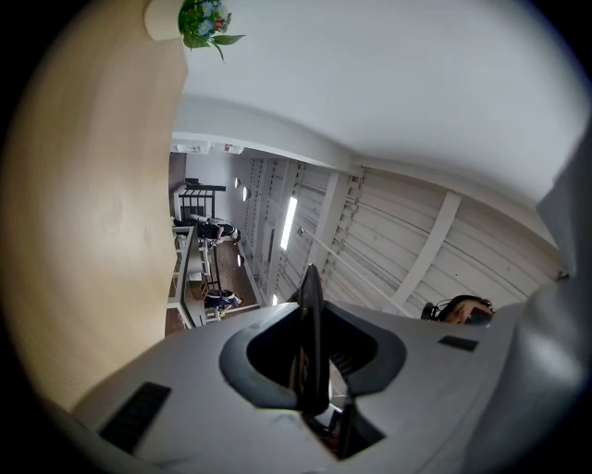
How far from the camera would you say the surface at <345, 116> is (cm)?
Approximately 72.6 cm.
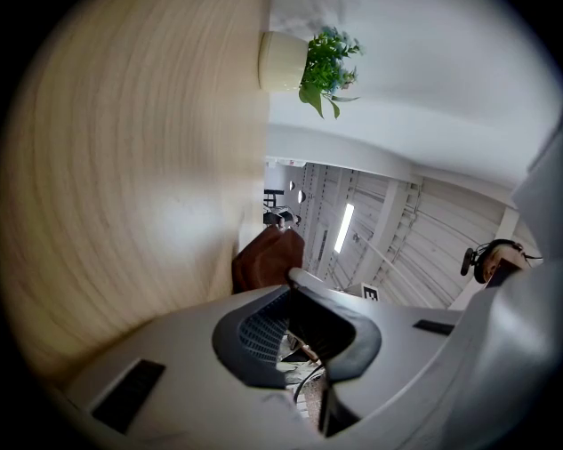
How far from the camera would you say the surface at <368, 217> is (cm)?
Approximately 261.1 cm.
